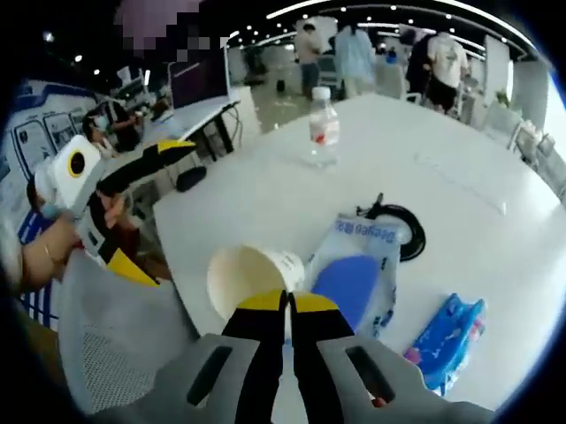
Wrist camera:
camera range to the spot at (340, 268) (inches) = 9
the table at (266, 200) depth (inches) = 14
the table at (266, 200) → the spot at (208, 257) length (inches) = 6
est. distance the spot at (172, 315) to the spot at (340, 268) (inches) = 10
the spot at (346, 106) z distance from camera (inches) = 28
